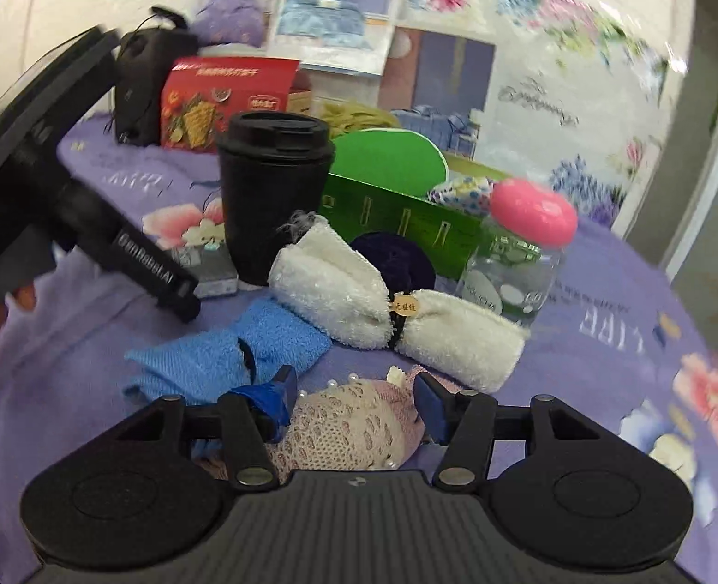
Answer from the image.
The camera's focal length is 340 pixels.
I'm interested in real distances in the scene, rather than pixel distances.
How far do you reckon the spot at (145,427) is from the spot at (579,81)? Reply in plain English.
Straight-line distance, the spot at (145,427) to the spot at (579,81): 639 mm.
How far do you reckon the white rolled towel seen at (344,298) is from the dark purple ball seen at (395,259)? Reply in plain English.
Straight-line distance, the white rolled towel seen at (344,298) to the dark purple ball seen at (395,259): 67 mm.
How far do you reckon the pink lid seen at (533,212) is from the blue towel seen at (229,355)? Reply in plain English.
Straight-line distance, the pink lid seen at (533,212) to the blue towel seen at (229,355): 191 mm.
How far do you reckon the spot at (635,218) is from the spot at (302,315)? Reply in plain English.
Straight-line distance, the spot at (635,218) to the spot at (302,315): 646 mm.
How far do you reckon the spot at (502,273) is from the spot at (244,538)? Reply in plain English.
Straight-line distance, the spot at (502,273) to the spot at (244,538): 219 mm.
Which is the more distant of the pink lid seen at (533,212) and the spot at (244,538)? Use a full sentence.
Between the pink lid seen at (533,212) and the spot at (244,538), the more distant from the lens is the pink lid seen at (533,212).
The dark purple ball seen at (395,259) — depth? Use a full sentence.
The z-distance from the camera to the dark purple ball seen at (395,259) is 249 mm.
